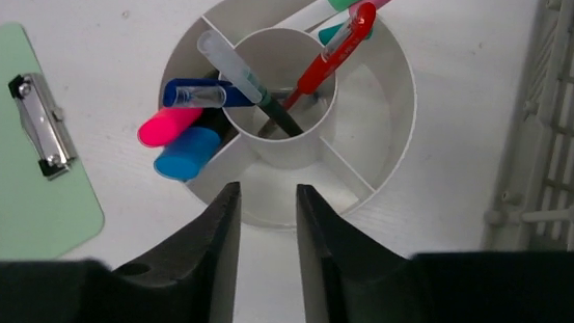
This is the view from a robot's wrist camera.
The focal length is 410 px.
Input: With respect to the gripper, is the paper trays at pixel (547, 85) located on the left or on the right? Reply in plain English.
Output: Measured against the claw, the paper trays at pixel (547, 85) lies right.
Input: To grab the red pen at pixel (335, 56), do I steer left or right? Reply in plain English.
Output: To bring the tool in line with the red pen at pixel (335, 56), nudge it right.
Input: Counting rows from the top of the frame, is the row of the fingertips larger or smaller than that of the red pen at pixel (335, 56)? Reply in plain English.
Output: The row number is larger for the fingertips.
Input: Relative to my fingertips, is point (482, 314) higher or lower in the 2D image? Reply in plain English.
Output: Point (482, 314) is lower in the 2D image.
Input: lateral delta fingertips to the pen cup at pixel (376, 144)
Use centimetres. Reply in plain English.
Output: To be in line with the pen cup at pixel (376, 144), the fingertips should slide 8.1 cm right.
